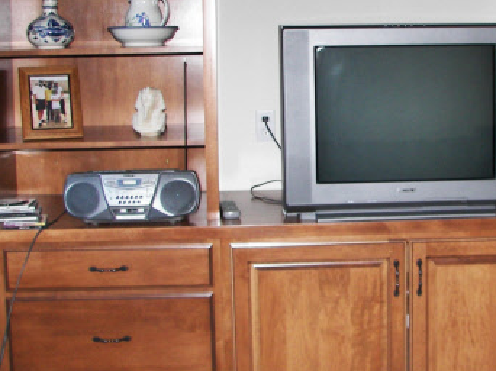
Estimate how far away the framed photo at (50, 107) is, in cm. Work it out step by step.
Edges: (50, 66), (50, 139)
True size ≈ 23.2 cm
Size in pixels = 139 - 66 = 73 px
Focal length ≈ 820 px
Depth = focal length × true size / size in pixels = 820 × 23.2 / 73 = 260.6 cm
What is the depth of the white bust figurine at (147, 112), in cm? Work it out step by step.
Edges: (149, 87), (149, 137)
True size ≈ 16.5 cm
Size in pixels = 137 - 87 = 50 px
Depth = focal length × true size / size in pixels = 820 × 16.5 / 50 = 270.6 cm
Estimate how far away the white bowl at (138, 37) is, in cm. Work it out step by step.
Edges: (108, 31), (178, 30)
True size ≈ 21.8 cm
Size in pixels = √((178 - 108)² + (31 - 30)²) = 70 px
Depth = focal length × true size / size in pixels = 820 × 21.8 / 70 = 255.4 cm
